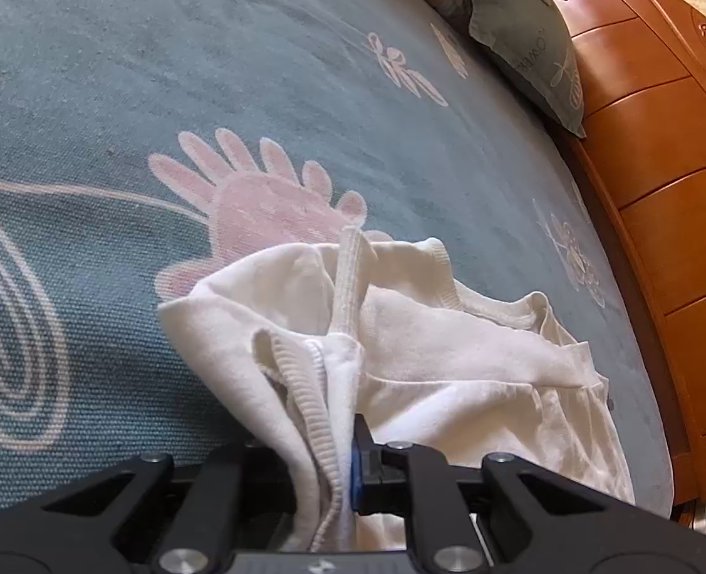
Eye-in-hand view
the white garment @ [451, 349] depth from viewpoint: 21 centimeters
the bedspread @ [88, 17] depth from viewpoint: 15 centimeters
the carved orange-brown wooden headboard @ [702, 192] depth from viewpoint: 80 centimeters
